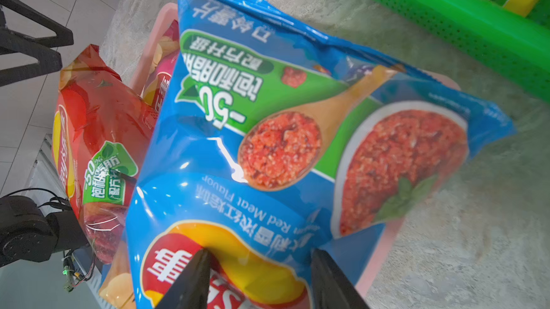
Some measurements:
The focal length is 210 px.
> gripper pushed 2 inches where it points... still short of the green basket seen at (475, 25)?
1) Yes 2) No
1
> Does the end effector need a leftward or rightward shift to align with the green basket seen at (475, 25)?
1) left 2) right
2
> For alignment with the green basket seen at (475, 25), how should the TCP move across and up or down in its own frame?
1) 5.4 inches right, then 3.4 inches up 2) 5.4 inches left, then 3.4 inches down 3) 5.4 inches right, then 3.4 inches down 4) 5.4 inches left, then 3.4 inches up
1
